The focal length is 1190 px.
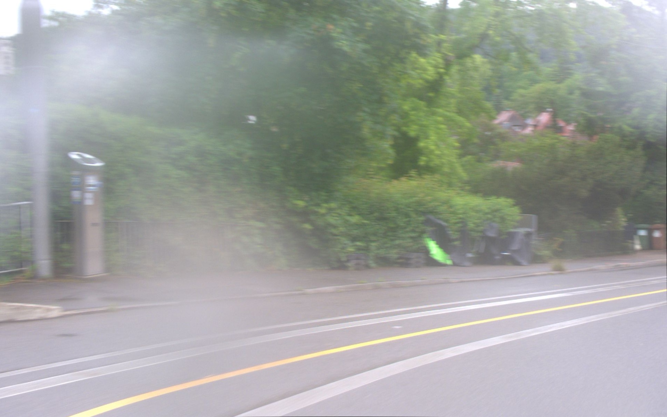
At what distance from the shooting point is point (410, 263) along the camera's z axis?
26.6 meters

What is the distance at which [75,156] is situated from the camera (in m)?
18.0

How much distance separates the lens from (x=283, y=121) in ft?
73.4

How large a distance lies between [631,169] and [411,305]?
82.5ft

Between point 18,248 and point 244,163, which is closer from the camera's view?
point 18,248

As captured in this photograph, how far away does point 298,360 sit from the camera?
10632 mm

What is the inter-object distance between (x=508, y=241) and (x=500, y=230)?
360 millimetres

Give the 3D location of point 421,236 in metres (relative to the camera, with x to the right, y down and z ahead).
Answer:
(2.09, 0.73, 27.43)

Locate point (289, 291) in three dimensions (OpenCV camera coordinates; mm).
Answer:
(-625, 1298, 17922)

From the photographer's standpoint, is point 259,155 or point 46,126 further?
point 259,155

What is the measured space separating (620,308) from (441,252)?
10024 mm

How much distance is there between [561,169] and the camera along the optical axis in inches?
1535

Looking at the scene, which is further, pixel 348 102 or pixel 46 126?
pixel 348 102

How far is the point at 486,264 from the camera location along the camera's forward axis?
28822 mm

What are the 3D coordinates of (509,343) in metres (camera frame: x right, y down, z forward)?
(1.87, 1.46, 12.54)

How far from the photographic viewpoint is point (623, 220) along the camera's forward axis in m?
43.8

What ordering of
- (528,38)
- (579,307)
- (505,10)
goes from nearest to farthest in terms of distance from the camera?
(579,307)
(505,10)
(528,38)

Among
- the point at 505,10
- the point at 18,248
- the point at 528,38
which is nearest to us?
the point at 18,248

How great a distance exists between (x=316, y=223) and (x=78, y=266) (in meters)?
6.65

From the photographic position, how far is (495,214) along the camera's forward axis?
31128mm

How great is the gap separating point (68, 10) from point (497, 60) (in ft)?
57.8

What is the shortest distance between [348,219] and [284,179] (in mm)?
1935

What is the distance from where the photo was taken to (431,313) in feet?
50.3
